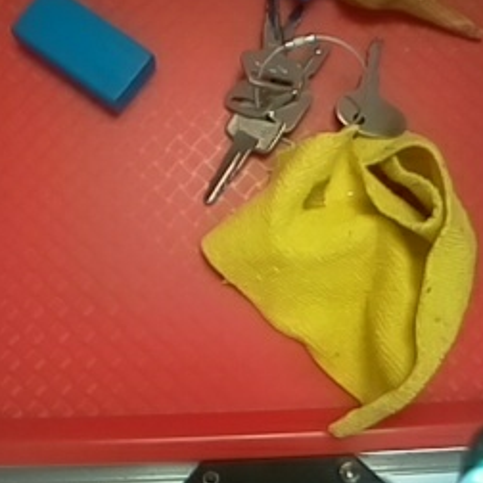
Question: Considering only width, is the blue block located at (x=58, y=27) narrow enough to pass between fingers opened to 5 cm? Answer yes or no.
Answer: yes

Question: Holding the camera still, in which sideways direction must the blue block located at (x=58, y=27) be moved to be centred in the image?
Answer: right

